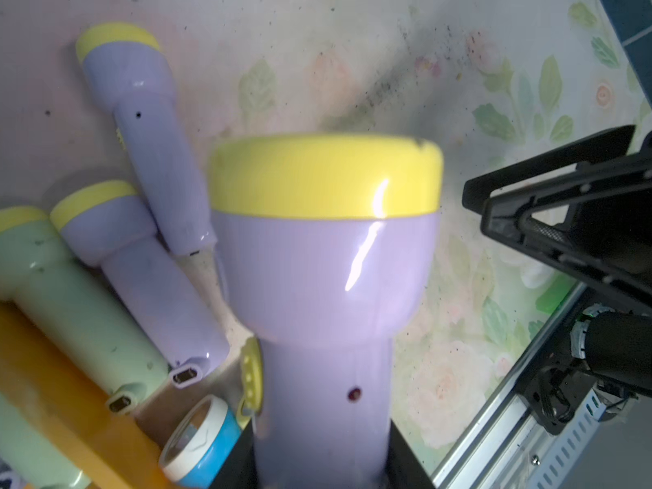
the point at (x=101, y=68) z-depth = 152 millimetres
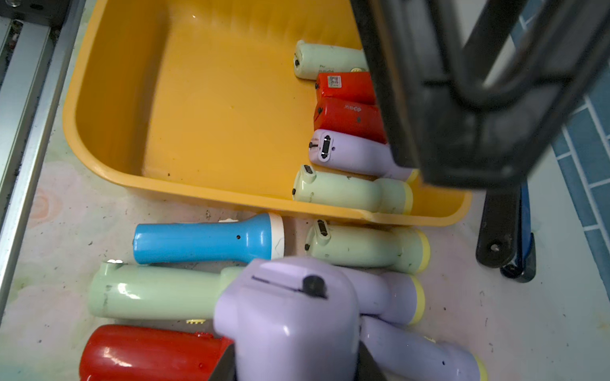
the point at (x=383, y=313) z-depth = 250 millimetres
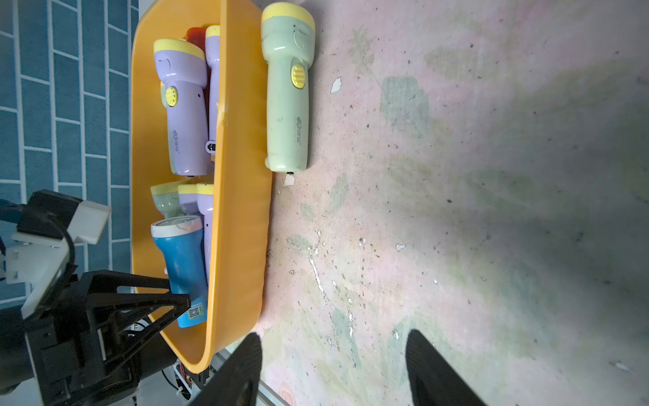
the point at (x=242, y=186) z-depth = 198 millimetres
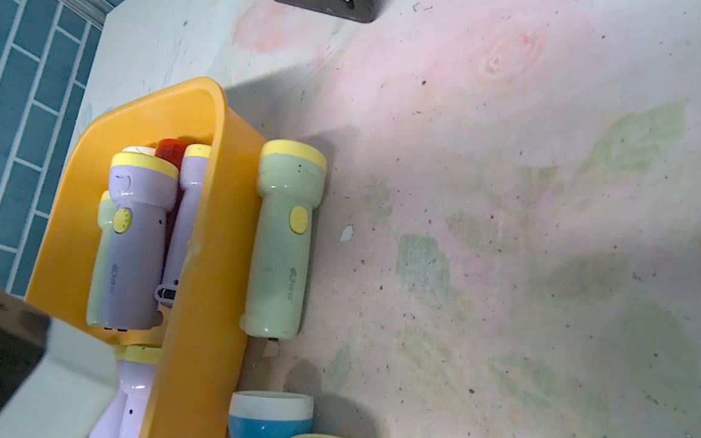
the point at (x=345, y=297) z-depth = 267 millimetres
